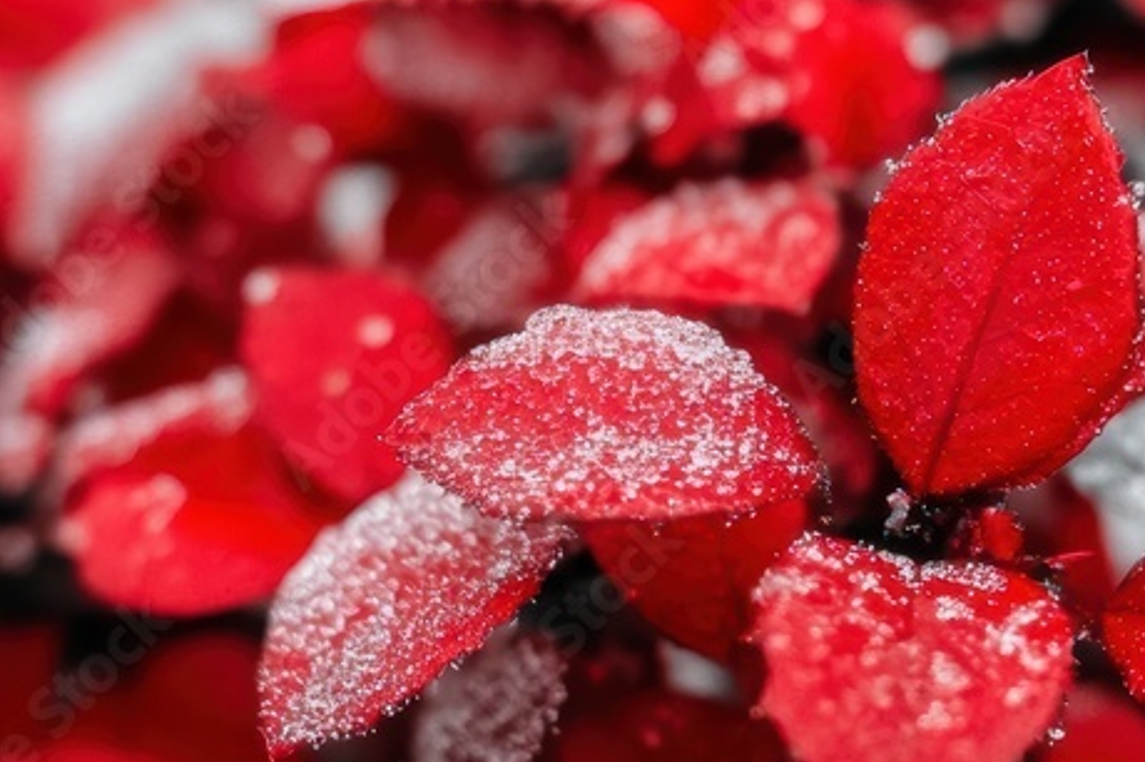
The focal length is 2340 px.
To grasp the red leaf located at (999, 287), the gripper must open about 2.0 cm.
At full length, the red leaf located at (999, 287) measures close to 3.0 cm.
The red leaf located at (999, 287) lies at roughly 16.3 cm from the camera.
